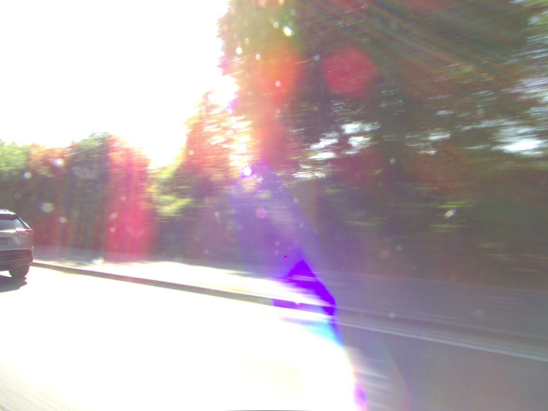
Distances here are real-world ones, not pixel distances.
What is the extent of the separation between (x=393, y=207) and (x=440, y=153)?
60.9 inches

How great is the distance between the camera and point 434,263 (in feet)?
27.3

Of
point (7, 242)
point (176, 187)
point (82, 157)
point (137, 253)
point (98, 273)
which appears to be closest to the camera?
point (7, 242)

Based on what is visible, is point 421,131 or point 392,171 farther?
point 392,171

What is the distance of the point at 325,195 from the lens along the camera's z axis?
1287 centimetres

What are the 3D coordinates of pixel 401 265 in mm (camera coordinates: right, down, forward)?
(2911, 1324, 7745)

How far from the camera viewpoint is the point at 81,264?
9.74 meters

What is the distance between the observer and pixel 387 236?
33.7 feet

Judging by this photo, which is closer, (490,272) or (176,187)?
(490,272)

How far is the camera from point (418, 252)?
30.1 feet

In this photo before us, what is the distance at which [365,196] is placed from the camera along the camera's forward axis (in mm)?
9347

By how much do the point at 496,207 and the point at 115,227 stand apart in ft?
39.6

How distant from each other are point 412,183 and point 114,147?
12.2m

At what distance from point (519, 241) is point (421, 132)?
120 inches

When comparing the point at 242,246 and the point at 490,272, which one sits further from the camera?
the point at 242,246

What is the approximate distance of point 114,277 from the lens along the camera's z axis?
8.34m

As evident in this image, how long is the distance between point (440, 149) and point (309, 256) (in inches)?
158

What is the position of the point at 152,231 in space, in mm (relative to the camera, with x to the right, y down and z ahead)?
(-4213, 860, 11534)

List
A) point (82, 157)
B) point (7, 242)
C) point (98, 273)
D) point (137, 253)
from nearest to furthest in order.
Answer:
point (7, 242), point (98, 273), point (137, 253), point (82, 157)

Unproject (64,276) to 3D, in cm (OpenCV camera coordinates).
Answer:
(-536, 175, 846)

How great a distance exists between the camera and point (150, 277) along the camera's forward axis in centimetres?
786

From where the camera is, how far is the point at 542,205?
23.8 ft

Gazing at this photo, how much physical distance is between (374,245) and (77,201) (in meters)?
12.7
